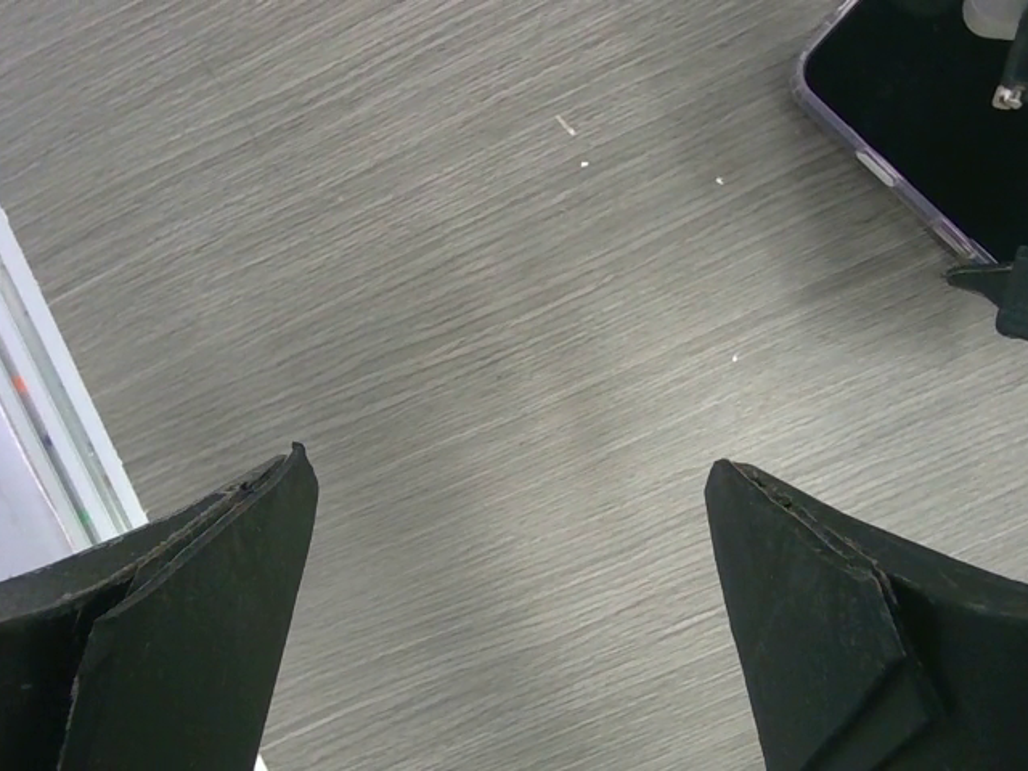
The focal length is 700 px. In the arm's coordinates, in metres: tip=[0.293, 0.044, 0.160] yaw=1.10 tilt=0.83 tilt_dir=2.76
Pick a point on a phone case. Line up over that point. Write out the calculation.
Phone case: pixel (961, 244)
Going straight down, the gripper lands at: (552, 413)
Error right in the picture: about 0.162 m
Error up in the picture: about 0.069 m
Picture right, in the arm's axes = (cos(yaw), sin(yaw)) = (cos(1.10), sin(1.10)) = (0.454, 0.891)
Picture up, in the arm's axes = (-sin(yaw), cos(yaw)) = (-0.891, 0.454)
Move = error right * picture right + error up * picture up = 0.162 * (0.454, 0.891) + 0.069 * (-0.891, 0.454) = (0.012, 0.176) m
New position = tip + move = (0.293, 0.044) + (0.012, 0.176) = (0.305, 0.220) m
Distance to move = sqrt(0.012^2 + 0.176^2) = 0.176 m
Lined up to begin with (within 0.02 m)? 0.176 >= 0.02, so no
